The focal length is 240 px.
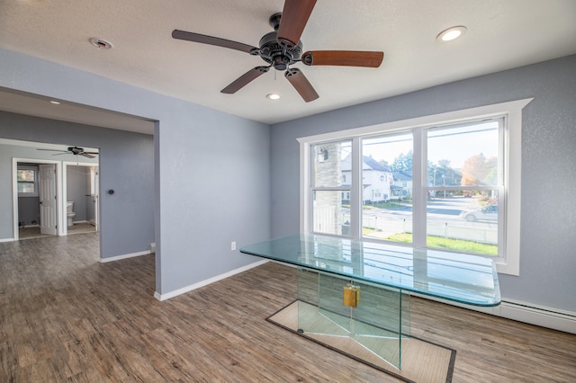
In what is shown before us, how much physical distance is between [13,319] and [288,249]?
9.71 ft

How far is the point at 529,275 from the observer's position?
2367 millimetres

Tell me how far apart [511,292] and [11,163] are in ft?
32.7

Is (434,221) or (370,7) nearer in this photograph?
(370,7)

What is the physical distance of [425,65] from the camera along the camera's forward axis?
230 cm

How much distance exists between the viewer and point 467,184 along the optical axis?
9.00ft

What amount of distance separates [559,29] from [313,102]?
2271 mm

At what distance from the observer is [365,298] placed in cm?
210

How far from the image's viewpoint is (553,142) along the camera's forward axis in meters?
2.26

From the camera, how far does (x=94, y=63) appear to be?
7.25ft

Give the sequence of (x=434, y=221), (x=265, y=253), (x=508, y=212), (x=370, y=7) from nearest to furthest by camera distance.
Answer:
1. (x=370, y=7)
2. (x=265, y=253)
3. (x=508, y=212)
4. (x=434, y=221)

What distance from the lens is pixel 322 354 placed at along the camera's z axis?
1967 mm

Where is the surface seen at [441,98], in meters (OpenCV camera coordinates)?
(1.78, -1.08, 2.78)

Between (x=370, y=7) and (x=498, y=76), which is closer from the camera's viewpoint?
(x=370, y=7)

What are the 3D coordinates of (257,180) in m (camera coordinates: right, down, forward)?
(-0.54, -0.20, 4.30)

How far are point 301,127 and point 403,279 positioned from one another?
3106mm

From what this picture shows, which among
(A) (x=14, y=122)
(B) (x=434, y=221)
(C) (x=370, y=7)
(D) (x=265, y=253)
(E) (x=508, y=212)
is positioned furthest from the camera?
(A) (x=14, y=122)

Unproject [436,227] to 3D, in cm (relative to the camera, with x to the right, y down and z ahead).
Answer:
(182, 45, 293)

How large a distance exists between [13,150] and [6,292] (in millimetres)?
4890

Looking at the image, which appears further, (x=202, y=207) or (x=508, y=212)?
(x=202, y=207)

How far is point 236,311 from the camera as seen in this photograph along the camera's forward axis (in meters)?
2.66

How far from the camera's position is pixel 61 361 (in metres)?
1.88

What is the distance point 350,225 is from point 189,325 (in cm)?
243
